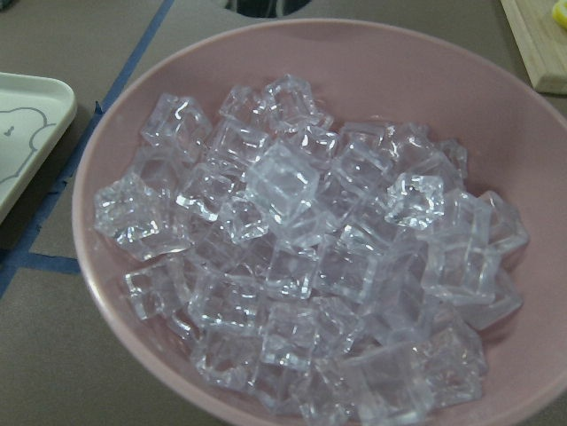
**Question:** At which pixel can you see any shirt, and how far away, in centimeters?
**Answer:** Not in view

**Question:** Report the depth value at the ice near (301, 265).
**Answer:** 18.1 cm

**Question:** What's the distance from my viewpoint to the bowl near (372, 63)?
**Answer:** 22.7 cm

